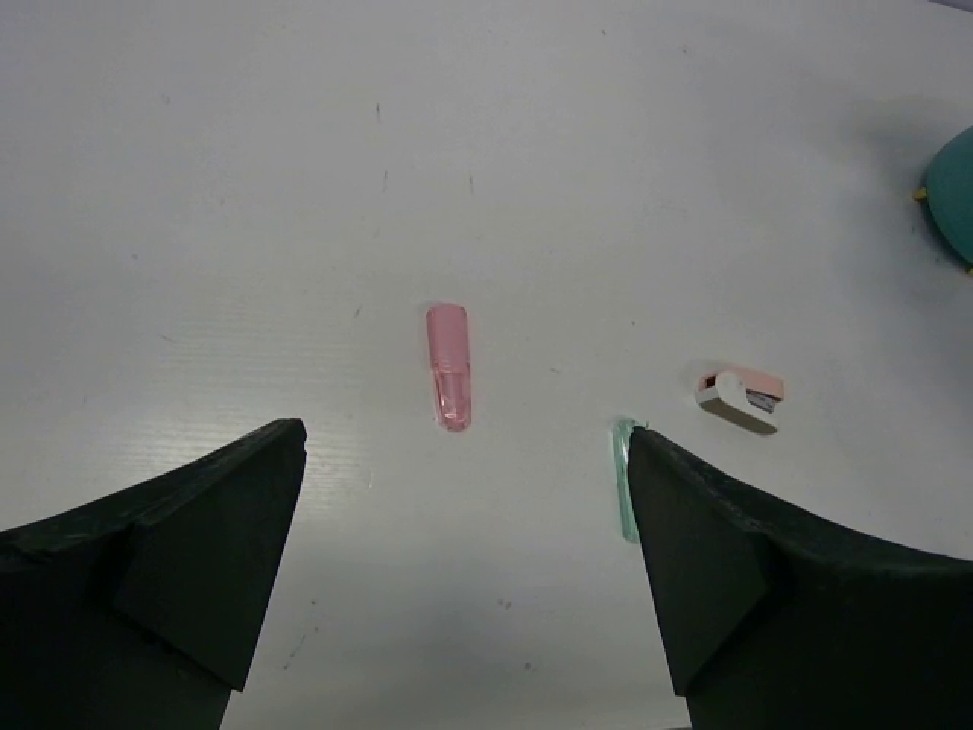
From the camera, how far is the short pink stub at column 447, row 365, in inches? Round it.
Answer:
16 in
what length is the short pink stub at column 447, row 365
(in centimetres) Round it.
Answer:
9 cm
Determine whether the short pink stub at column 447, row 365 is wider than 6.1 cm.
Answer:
nope
